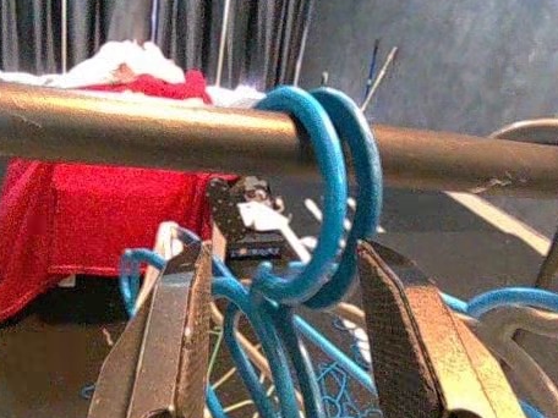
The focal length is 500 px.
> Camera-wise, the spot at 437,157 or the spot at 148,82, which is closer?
spot at 437,157
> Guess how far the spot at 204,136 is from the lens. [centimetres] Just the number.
11.1
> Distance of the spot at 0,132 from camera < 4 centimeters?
Nope
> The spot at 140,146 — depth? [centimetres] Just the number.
11.0
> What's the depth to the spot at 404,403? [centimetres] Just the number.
8.0
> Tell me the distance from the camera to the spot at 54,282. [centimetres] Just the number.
125.7
